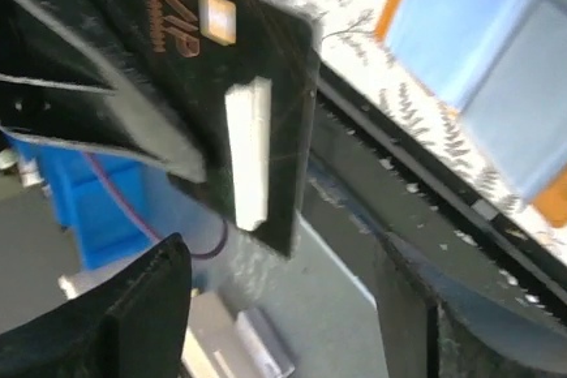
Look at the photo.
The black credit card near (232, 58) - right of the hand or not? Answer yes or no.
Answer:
No.
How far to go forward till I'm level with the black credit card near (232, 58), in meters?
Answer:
0.029
